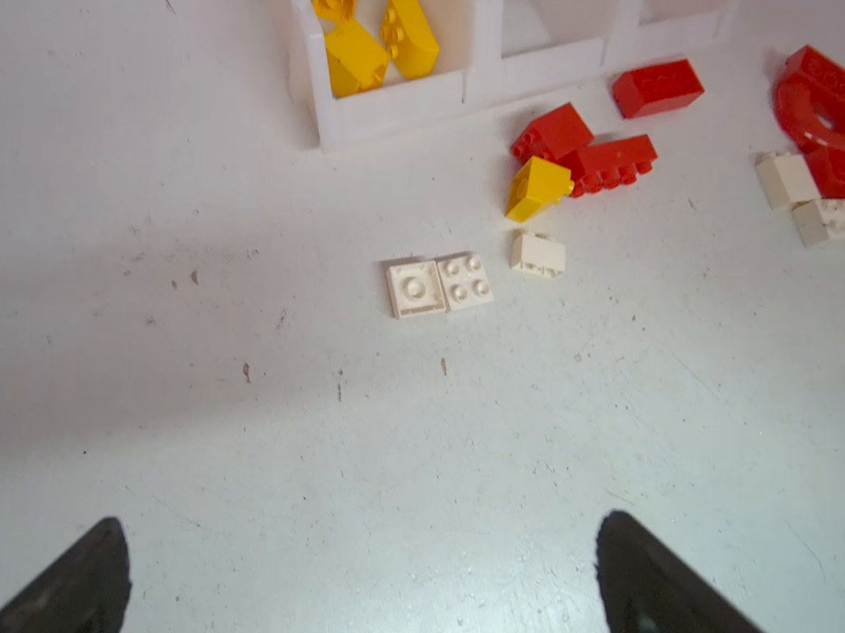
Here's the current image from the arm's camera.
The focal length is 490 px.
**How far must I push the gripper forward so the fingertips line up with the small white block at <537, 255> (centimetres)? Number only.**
23.7

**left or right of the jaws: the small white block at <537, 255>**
right

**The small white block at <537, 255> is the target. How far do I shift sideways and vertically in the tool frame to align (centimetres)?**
right 12.7; down 5.1

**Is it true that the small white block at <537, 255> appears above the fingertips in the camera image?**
yes

